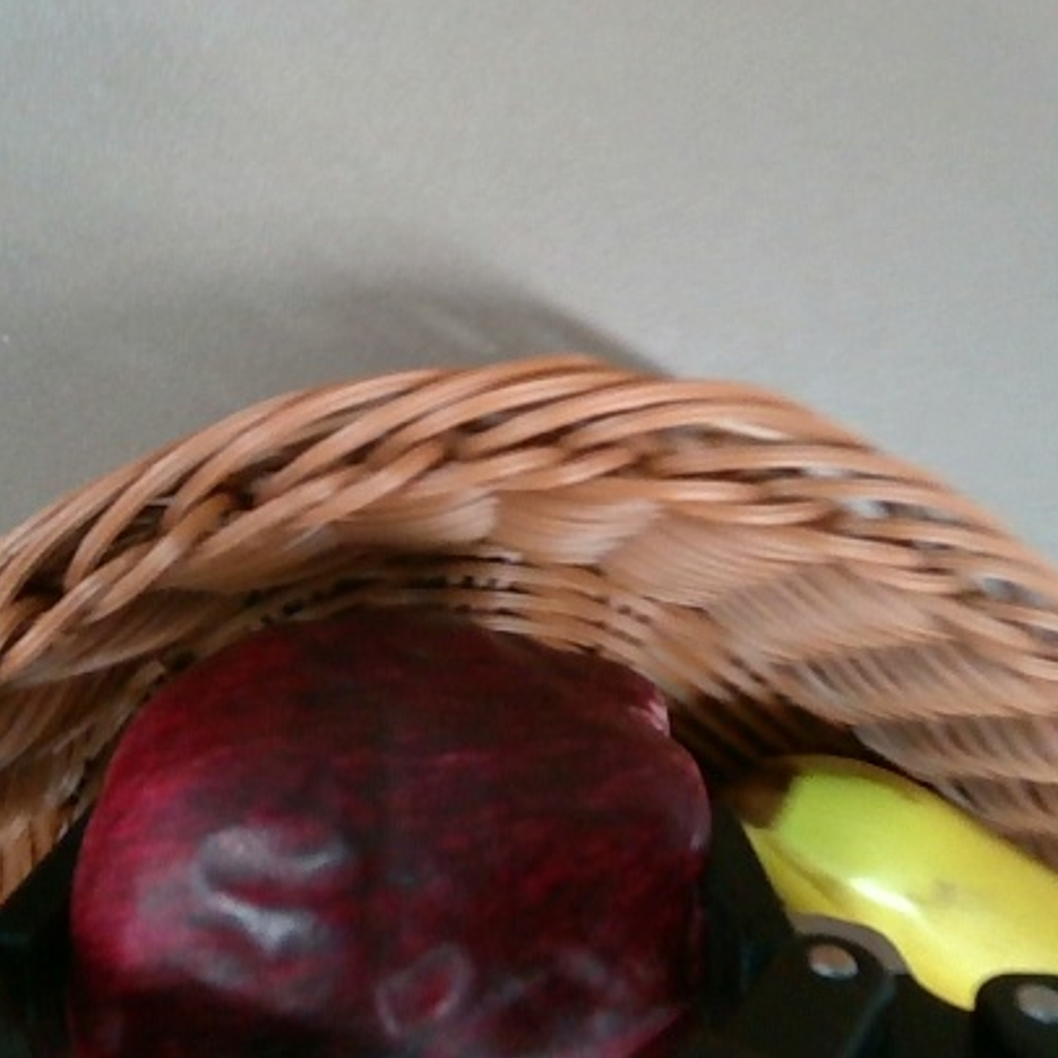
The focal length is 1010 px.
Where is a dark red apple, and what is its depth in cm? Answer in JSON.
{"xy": [397, 845], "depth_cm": 11.0}
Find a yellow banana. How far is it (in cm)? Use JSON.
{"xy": [861, 845], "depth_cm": 17.7}
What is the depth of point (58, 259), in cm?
18.0
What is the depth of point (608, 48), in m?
0.186
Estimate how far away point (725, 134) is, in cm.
19.2
